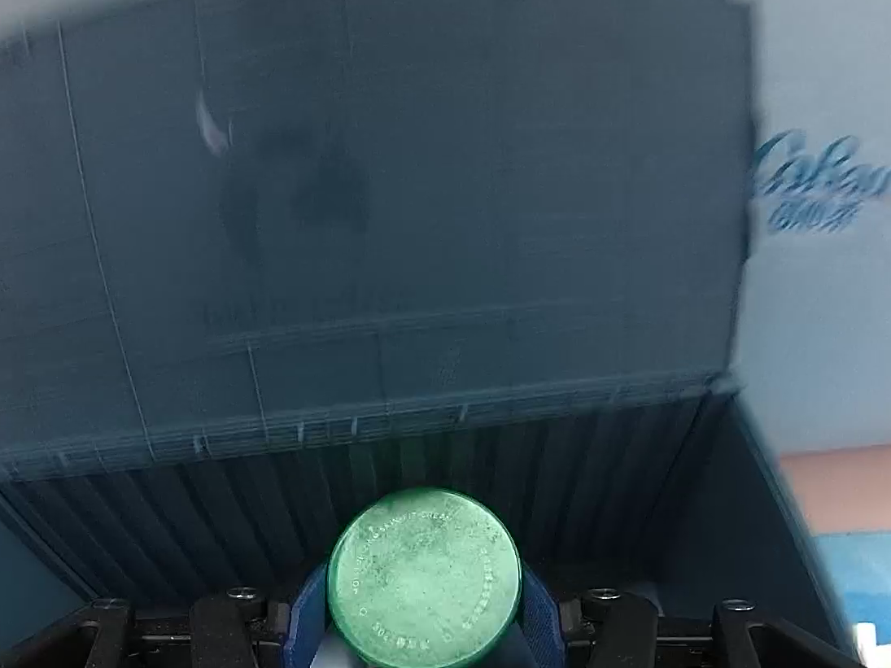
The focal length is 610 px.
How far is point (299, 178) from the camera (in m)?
0.109
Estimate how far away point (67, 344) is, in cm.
12.0
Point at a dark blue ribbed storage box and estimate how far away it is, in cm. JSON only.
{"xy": [750, 532], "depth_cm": 12.8}
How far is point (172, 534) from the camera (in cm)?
16.6
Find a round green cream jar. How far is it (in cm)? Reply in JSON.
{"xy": [424, 593], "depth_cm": 11.9}
